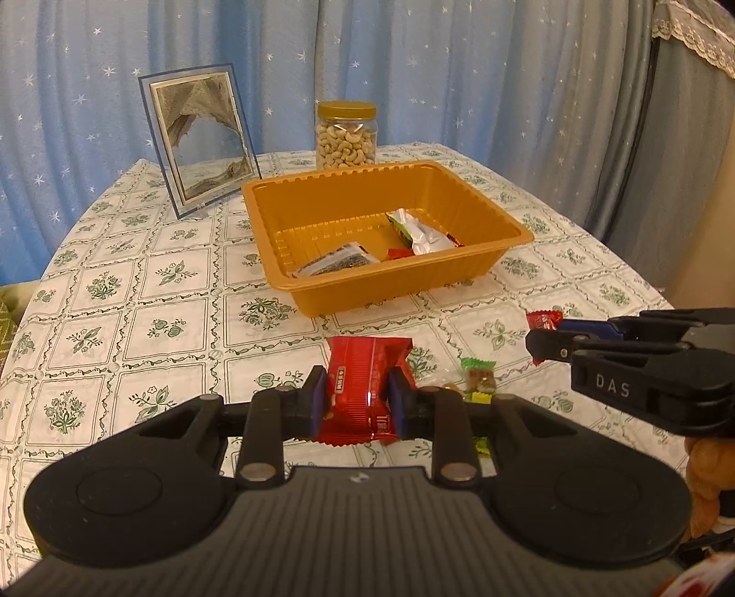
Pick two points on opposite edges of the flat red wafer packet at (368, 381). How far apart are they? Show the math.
Real size ≈ 4.8 cm
Opposite edges: (360, 444), (374, 337)
Size in pixels = √((374 − 360)² + (444 − 337)²) = 108 px
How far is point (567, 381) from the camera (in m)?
0.253
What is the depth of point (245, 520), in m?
0.045
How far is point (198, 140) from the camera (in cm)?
43.2
